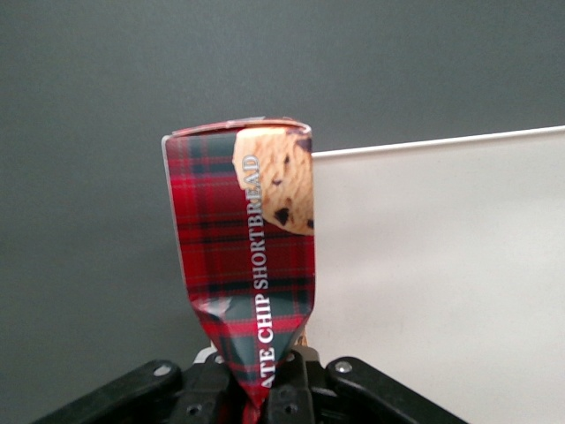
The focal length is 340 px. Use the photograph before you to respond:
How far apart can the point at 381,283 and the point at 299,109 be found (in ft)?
0.486

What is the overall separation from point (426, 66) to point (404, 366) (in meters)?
0.235

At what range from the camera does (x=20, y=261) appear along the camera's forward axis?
26.3cm

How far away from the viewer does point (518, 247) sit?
0.883 ft

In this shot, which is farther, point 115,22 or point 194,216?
point 115,22

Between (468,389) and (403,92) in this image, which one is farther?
(468,389)

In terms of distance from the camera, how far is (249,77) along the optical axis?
246mm

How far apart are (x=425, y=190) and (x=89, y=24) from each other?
27.1 centimetres

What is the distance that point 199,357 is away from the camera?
129 millimetres

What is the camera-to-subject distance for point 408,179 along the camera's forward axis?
0.849 feet

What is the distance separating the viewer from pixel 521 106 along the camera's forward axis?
253 mm

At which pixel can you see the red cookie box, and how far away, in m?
(252, 256), 0.107 m

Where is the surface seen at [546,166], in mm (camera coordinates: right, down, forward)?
(200, -38, 260)

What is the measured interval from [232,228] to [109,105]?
20.0cm

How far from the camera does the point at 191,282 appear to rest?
109 millimetres

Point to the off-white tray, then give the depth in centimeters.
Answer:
(440, 265), 27.0 centimeters

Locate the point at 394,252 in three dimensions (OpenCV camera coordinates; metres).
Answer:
(0.085, 0.028, 0.267)

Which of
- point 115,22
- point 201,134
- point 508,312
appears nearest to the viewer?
point 201,134

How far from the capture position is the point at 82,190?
0.839ft
